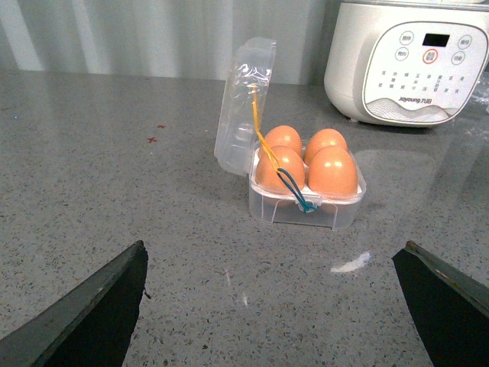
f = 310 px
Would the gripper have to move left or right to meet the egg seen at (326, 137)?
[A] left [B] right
[B] right
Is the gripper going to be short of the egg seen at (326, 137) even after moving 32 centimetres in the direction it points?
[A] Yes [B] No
[B] No
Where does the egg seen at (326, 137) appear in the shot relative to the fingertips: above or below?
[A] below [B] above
[B] above
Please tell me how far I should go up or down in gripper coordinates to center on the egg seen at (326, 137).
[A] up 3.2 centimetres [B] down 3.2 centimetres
[B] down 3.2 centimetres
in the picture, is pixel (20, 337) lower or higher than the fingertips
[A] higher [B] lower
[B] lower
